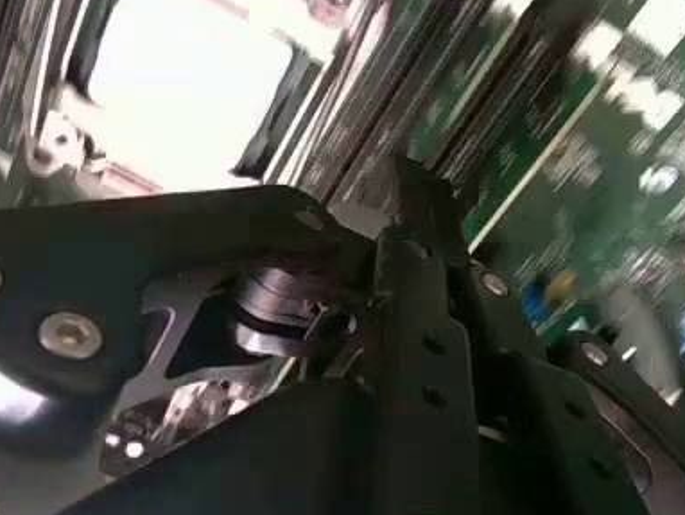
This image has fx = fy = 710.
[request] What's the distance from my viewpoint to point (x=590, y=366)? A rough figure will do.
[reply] Around 12 centimetres.
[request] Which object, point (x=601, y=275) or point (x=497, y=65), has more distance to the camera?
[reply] Point (x=601, y=275).
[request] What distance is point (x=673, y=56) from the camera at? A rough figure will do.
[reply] Around 17 centimetres.
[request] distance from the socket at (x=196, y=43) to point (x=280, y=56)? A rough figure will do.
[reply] Around 2 centimetres.
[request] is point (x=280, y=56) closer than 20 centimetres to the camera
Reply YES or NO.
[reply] YES.
